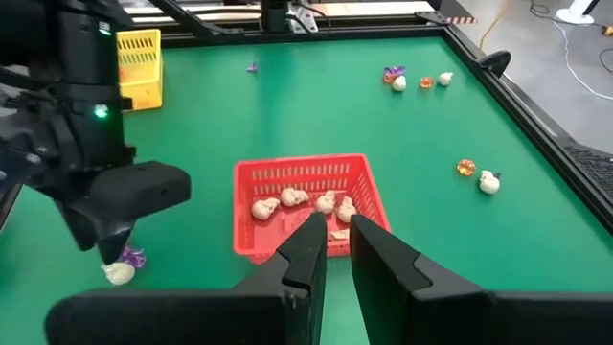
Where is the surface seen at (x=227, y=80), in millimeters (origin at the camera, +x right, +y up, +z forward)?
(-145, 163, 542)

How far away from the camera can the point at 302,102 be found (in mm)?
515

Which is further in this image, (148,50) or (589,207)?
(148,50)

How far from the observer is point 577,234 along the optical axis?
38.6cm

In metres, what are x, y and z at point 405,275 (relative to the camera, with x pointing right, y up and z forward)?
(0.019, -0.020, 0.062)

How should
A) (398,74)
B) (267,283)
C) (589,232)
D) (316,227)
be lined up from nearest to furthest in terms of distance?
(267,283), (316,227), (589,232), (398,74)

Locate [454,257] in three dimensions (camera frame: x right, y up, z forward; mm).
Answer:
(166, -96, 355)

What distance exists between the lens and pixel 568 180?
43.7 centimetres

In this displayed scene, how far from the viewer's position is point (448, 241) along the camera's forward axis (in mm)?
369

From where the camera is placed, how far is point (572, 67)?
229.7cm

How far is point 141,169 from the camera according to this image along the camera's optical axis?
232 mm

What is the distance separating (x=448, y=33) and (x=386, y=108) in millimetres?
304

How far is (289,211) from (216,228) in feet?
0.286

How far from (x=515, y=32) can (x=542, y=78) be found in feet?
2.311

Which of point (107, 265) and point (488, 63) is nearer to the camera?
point (107, 265)

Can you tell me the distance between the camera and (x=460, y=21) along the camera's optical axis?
8.687 ft

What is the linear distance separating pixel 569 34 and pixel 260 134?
3380 mm

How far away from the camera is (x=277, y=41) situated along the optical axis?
0.629 metres

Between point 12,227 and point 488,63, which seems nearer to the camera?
point 12,227

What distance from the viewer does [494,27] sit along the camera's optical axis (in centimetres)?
266.8

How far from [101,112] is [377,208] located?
0.260 m

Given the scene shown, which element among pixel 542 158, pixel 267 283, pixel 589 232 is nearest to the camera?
pixel 267 283

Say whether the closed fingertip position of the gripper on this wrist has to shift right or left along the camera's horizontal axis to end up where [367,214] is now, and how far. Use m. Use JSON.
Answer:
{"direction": "right", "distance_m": 0.054}

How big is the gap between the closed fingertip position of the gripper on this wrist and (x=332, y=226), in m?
0.260

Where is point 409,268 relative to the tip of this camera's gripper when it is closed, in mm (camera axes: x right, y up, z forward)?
(10, -1, -44)

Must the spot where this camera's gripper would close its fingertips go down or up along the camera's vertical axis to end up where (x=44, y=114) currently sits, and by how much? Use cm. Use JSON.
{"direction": "up", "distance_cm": 5.9}

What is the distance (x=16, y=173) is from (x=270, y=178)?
22.4 centimetres
